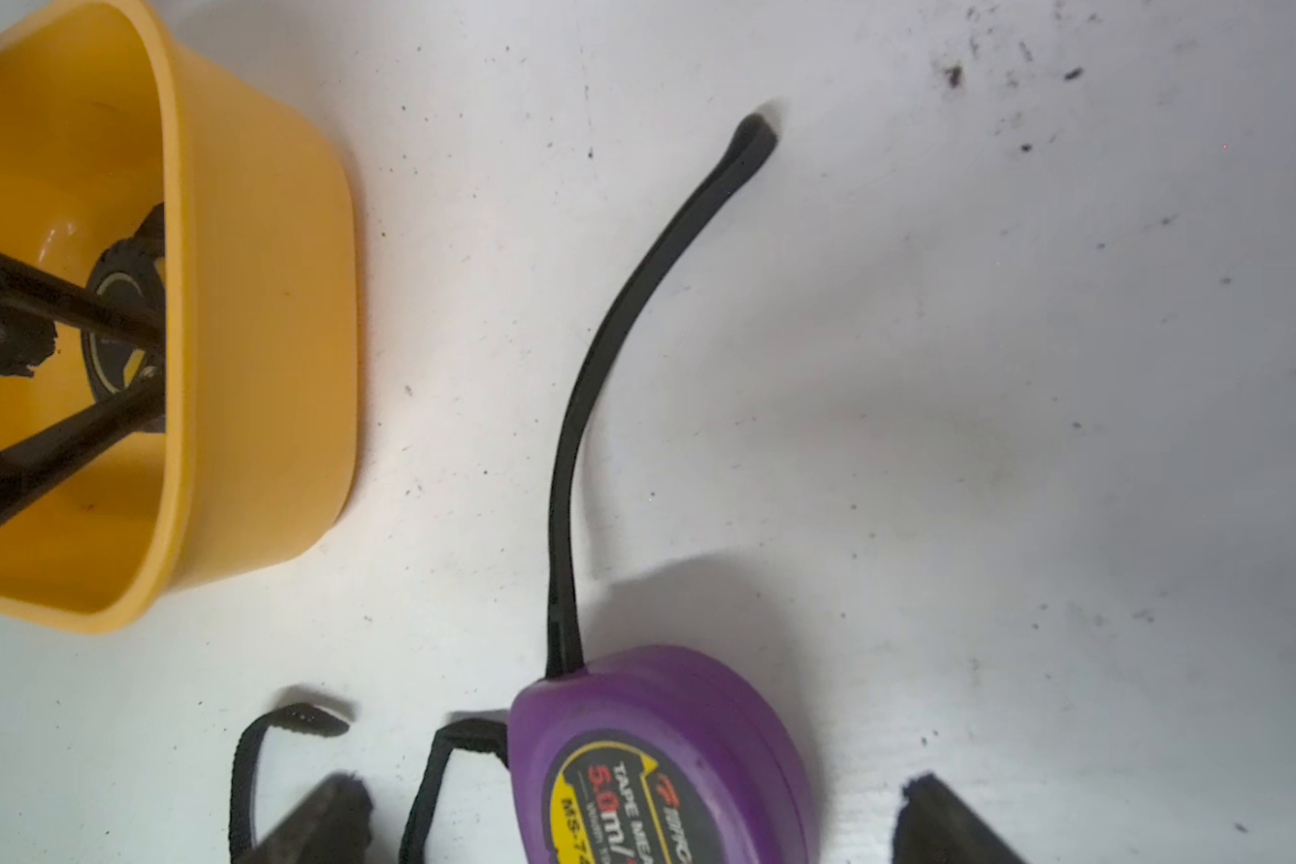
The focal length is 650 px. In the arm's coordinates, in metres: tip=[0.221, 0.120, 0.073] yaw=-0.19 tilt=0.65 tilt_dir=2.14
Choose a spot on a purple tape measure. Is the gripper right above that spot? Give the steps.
Purple tape measure: at (666, 821)
Spot straight below the gripper: (724, 702)
Error right in the image ≈ -0.008 m
Error up in the image ≈ -0.021 m
Image right, in the arm's axes = (cos(yaw), sin(yaw)) = (cos(-0.19), sin(-0.19)) = (0.982, -0.189)
Image up, in the arm's axes = (-sin(yaw), cos(yaw)) = (0.189, 0.982)
Move = error right × image right + error up × image up = -0.008 × (0.982, -0.189) + (-0.021) × (0.189, 0.982) = (-0.012, -0.019) m
New position = tip + move = (0.221, 0.120) + (-0.012, -0.019) = (0.209, 0.101) m
Distance to move = √((-0.012)² + (-0.019)²) = 0.022 m
Lined up (within 0.02 m)? 0.022 ≥ 0.02, so no
